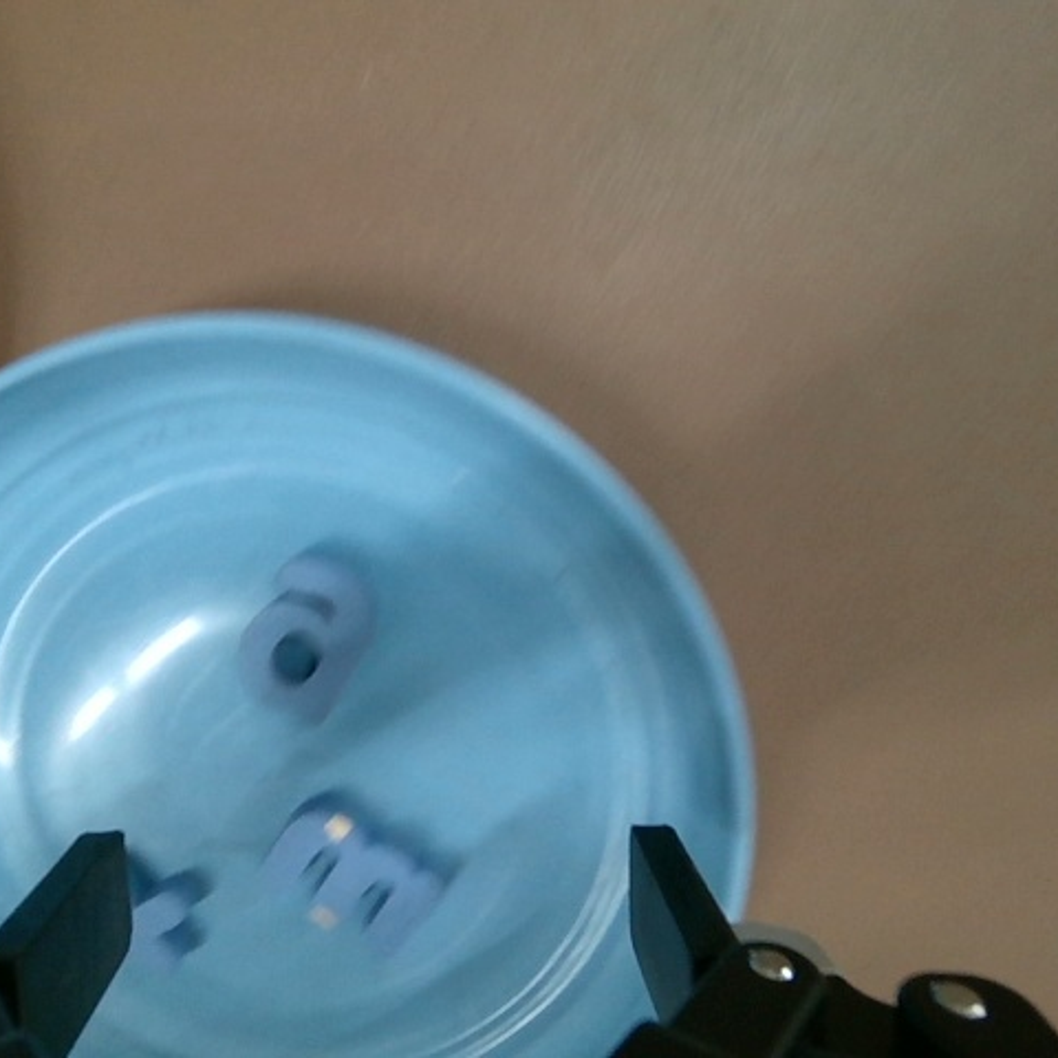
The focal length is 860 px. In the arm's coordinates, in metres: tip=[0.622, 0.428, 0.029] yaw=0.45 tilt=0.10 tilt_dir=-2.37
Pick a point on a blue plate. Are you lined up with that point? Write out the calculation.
Blue plate: pixel (12, 673)
Spot straight below the gripper: (396, 779)
Offset right in the image: about -0.088 m
Offset up in the image: about 0.023 m
Image right, in the arm's axes = (cos(yaw), sin(yaw)) = (cos(0.45), sin(0.45)) = (0.900, 0.435)
Image up, in the arm's axes = (-sin(yaw), cos(yaw)) = (-0.435, 0.900)
Move = offset right * image right + offset up * image up = -0.088 * (0.900, 0.435) + 0.023 * (-0.435, 0.900) = (-0.089, -0.018) m
Goal = tip + move = (0.622, 0.428) + (-0.089, -0.018) = (0.533, 0.410) m
Distance to move = sqrt((-0.089)^2 + (-0.018)^2) = 0.091 m
Lined up (within 0.02 m)? 0.091 >= 0.02, so no
